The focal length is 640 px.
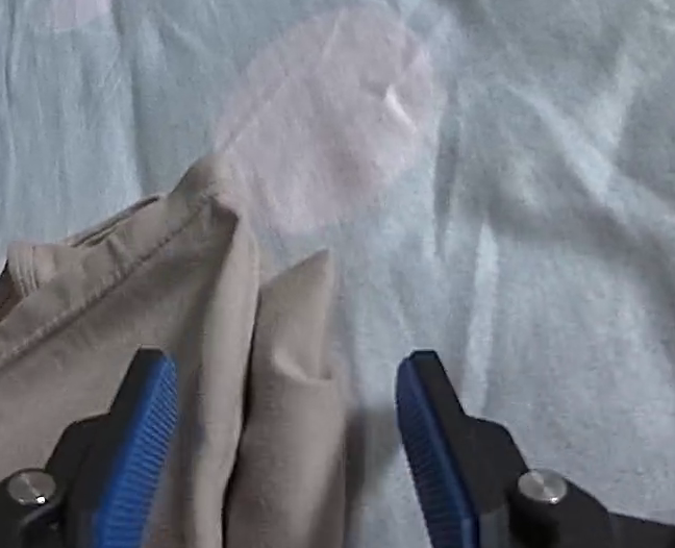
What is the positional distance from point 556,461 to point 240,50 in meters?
0.160

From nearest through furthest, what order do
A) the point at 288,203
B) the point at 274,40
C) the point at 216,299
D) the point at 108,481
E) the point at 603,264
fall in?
the point at 108,481
the point at 603,264
the point at 216,299
the point at 288,203
the point at 274,40

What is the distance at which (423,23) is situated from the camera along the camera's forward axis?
6.72 inches

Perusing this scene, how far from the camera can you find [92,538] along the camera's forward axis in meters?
0.072

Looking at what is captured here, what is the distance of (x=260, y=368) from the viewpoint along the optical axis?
0.141 m

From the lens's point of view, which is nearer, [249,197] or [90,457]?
[90,457]

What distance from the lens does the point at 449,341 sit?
0.139 meters

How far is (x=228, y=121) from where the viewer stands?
0.638 feet

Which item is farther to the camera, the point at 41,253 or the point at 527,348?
the point at 41,253

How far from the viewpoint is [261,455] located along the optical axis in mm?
132

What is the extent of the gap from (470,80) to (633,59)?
0.043 meters

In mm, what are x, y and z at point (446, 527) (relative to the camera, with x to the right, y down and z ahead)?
(16, 36, 84)

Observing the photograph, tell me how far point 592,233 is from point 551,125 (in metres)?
0.029

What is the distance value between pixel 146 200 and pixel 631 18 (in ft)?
0.501

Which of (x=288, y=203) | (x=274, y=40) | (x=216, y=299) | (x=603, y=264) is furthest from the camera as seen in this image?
(x=274, y=40)

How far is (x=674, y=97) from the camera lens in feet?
0.421

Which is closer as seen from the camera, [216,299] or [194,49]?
[216,299]

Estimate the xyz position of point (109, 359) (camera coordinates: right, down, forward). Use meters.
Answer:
(-0.066, 0.026, 0.177)

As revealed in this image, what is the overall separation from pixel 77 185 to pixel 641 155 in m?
0.191

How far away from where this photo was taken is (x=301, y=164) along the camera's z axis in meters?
0.175

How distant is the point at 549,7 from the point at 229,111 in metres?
0.103

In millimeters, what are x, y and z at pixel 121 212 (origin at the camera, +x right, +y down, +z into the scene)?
(-73, -20, 207)

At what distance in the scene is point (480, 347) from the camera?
0.135 m
